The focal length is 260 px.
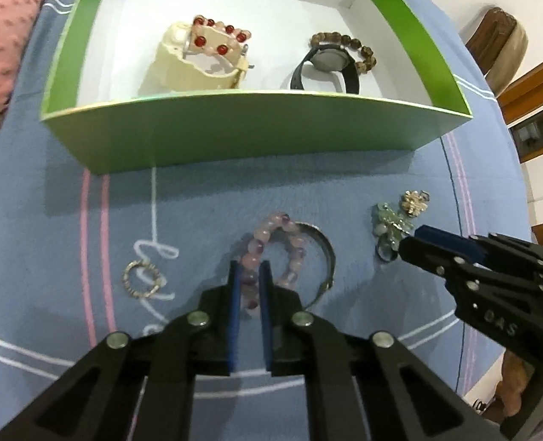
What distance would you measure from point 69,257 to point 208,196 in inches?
3.73

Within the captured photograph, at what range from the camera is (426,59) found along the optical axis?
0.175m

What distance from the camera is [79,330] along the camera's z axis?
11.5 cm

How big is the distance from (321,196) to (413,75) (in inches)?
6.25

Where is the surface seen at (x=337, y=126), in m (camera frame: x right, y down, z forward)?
(0.039, -0.053, 0.141)

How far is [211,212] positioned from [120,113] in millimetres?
82

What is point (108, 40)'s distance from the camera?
0.461 ft

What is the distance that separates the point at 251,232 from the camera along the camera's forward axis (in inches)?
6.22

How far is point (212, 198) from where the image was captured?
0.504 ft

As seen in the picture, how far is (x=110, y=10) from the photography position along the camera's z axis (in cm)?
13.1

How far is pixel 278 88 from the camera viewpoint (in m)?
0.180

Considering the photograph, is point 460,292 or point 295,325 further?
point 460,292

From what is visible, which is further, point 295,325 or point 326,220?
point 326,220

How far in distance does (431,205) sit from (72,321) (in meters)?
0.297

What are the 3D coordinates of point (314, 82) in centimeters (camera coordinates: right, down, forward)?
(3.7, -11.2, 19.2)

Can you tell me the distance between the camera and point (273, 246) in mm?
161
